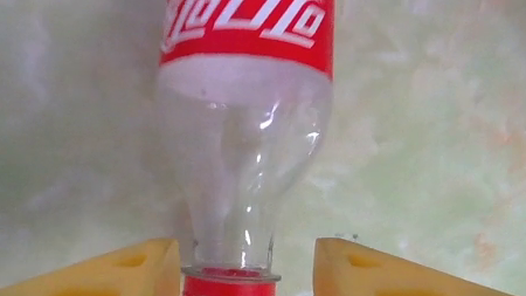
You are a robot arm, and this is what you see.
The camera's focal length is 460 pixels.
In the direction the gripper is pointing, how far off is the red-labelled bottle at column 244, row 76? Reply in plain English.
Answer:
Projected onto the approach axis, the distance from the fingertips to the red-labelled bottle at column 244, row 76 comes to 0.051 m.
